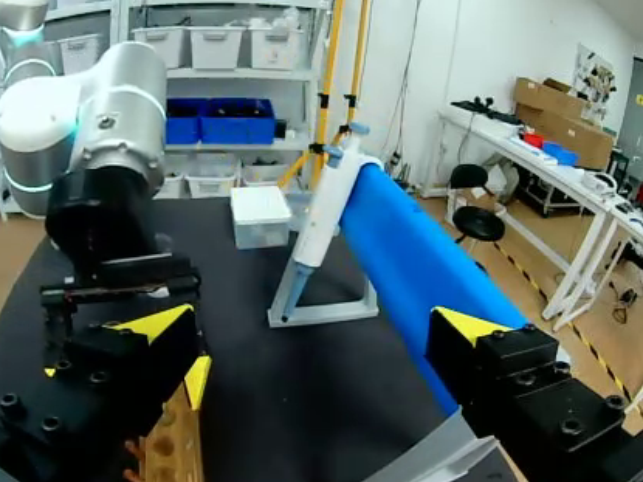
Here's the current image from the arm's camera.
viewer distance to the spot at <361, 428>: 34 cm.
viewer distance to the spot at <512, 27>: 223 cm.
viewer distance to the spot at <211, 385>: 36 cm.
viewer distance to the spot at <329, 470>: 29 cm.
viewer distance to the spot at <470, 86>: 250 cm.
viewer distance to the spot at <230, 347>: 42 cm.
